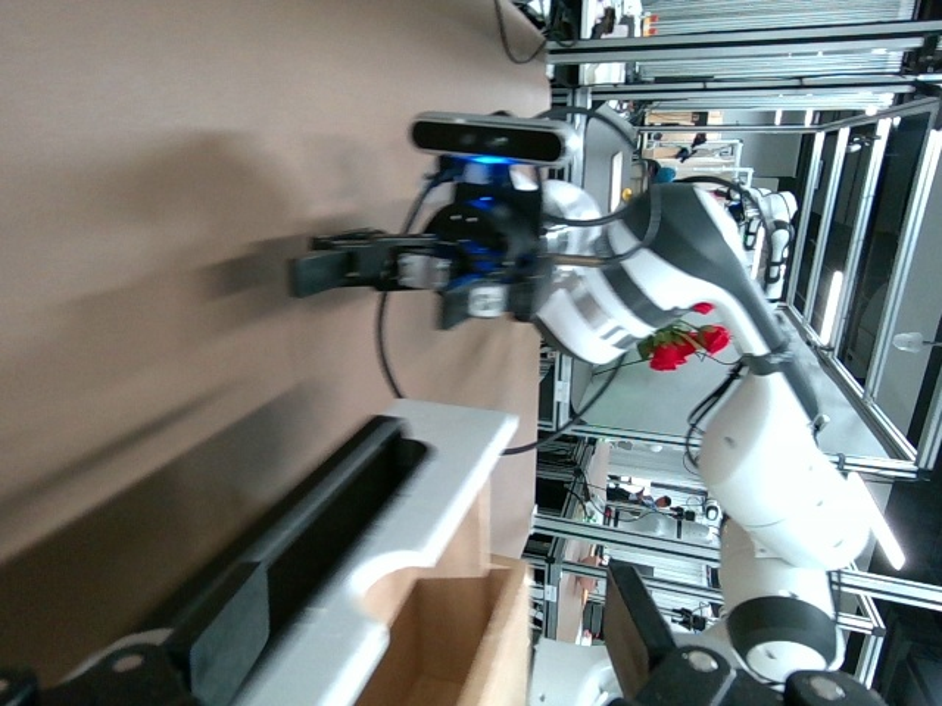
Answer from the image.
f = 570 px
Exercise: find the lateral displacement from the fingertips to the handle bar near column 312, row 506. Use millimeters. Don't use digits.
fifty-seven millimetres left

